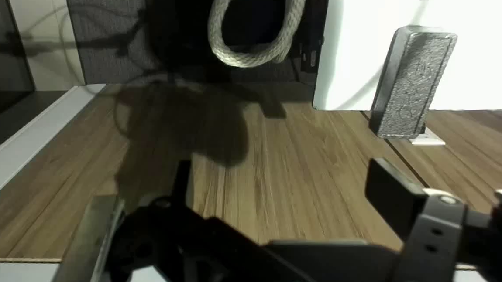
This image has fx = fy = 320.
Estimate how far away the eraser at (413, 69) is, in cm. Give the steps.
True span ≈ 13.4 cm
Edge pixels: (389, 138), (429, 27)
Span in the image = sqrt((429 - 389)^2 + (138 - 27)^2) = 118 px
Distance = focal length * true span / span in the image = 320 * 13.4 / 118 = 36.3 cm
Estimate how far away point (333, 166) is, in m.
0.771
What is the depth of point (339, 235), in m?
0.580
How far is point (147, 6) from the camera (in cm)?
120.6
